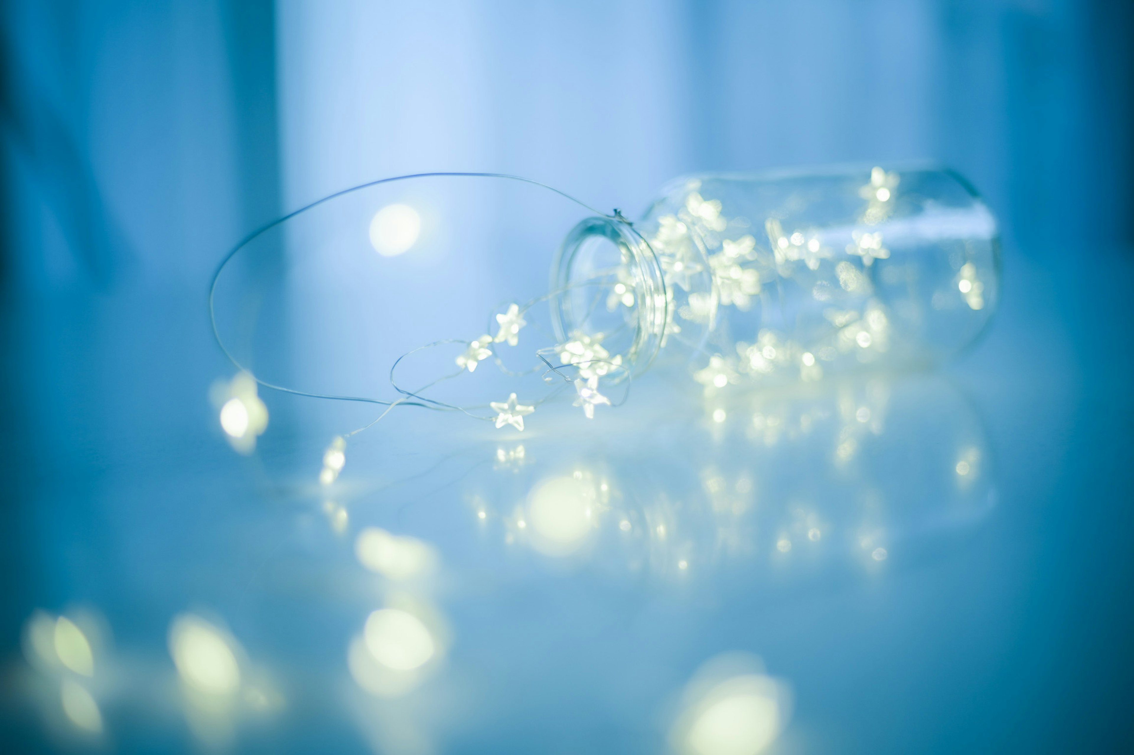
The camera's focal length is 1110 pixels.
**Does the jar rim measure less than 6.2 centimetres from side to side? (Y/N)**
Y

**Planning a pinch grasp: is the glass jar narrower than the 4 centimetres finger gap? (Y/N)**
N

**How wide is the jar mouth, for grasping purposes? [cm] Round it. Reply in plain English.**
Somewhere near 5 centimetres.

